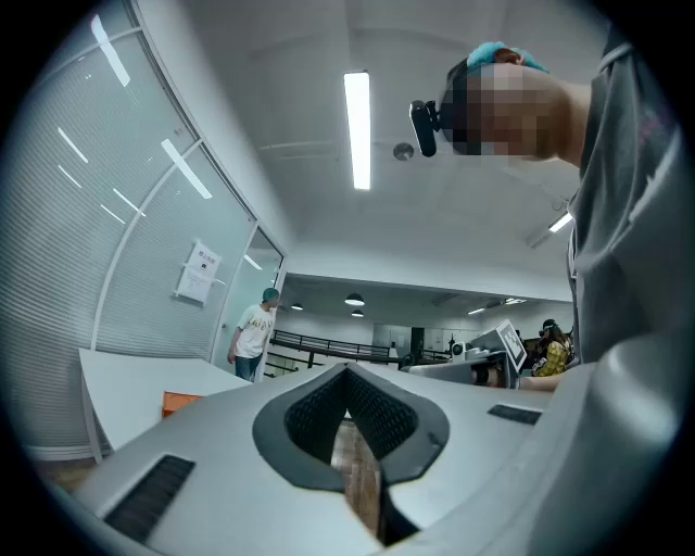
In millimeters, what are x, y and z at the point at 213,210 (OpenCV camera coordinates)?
(-1191, -606, 1164)

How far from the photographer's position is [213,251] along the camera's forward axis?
1247mm

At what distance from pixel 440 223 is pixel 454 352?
3.36 meters

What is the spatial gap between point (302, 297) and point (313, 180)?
146.93 inches

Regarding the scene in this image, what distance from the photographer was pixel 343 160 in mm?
2120

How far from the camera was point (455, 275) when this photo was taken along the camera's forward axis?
2504 millimetres

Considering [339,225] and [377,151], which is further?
[339,225]

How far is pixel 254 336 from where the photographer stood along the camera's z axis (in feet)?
5.63

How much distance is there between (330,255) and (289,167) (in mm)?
1615

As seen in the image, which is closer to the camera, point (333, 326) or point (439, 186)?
point (439, 186)

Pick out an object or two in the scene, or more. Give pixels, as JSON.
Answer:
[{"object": "glass partition", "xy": [127, 217]}]

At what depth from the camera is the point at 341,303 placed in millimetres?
5173

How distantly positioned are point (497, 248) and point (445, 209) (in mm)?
1372

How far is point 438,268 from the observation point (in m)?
2.57

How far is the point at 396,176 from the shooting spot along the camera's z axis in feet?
7.57

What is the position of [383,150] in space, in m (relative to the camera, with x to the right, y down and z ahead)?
(0.496, -1.721, 1.858)

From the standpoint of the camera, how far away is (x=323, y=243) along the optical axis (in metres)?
2.88

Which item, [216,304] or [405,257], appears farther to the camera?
[405,257]
